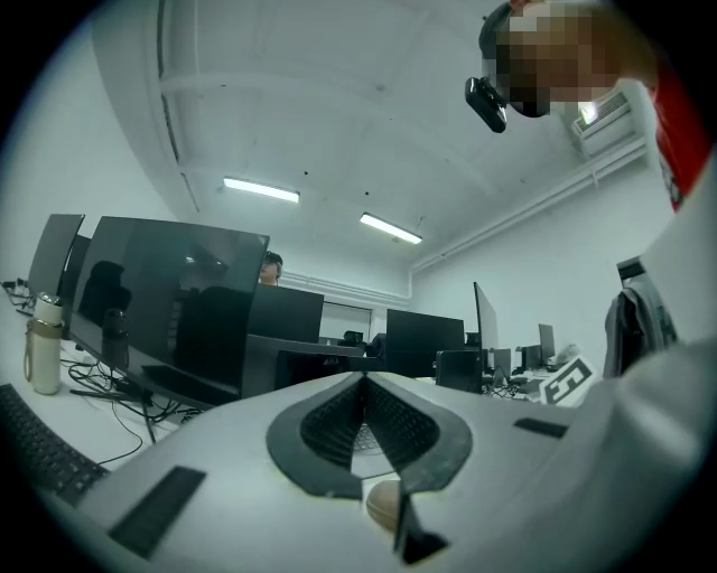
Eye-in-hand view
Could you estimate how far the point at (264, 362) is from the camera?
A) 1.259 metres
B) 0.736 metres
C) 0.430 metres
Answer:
C
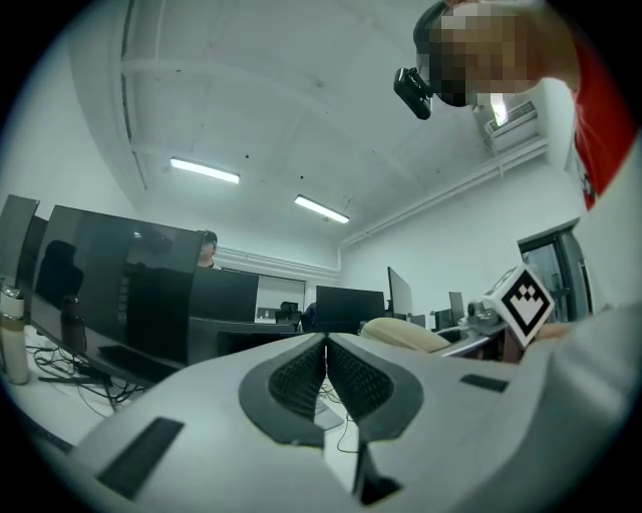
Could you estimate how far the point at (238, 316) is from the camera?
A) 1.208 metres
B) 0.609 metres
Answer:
B
